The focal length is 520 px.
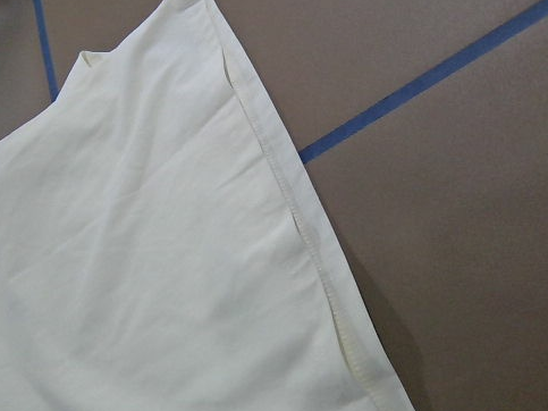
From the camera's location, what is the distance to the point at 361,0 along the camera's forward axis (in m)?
0.343

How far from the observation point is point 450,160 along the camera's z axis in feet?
0.940

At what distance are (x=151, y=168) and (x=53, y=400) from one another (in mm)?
185

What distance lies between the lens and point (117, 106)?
44.5cm

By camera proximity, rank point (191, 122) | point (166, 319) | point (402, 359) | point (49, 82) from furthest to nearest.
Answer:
point (49, 82), point (191, 122), point (166, 319), point (402, 359)

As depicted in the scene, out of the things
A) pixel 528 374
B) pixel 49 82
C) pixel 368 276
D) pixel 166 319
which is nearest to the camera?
pixel 528 374

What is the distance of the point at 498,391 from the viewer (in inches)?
9.81

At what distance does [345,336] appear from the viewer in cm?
29.3

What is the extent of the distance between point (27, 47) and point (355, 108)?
14.85 inches

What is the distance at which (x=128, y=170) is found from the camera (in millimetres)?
416

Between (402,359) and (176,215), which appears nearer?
(402,359)

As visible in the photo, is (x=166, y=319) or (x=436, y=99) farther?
(x=166, y=319)

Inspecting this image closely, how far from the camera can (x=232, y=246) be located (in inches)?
13.71

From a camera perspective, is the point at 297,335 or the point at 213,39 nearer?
the point at 297,335

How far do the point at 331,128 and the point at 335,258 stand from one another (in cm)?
8.3

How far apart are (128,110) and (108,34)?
90mm

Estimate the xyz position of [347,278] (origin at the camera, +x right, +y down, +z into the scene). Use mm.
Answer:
(43, 42, 301)

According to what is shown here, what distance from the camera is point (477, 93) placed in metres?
0.287

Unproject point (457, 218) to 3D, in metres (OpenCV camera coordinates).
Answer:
(0.099, 0.007, 0.278)

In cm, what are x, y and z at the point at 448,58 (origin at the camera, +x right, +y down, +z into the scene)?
(10.2, -8.6, 30.1)

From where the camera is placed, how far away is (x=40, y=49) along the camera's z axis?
526mm

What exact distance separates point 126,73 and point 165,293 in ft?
0.643

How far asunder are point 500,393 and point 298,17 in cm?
26.9
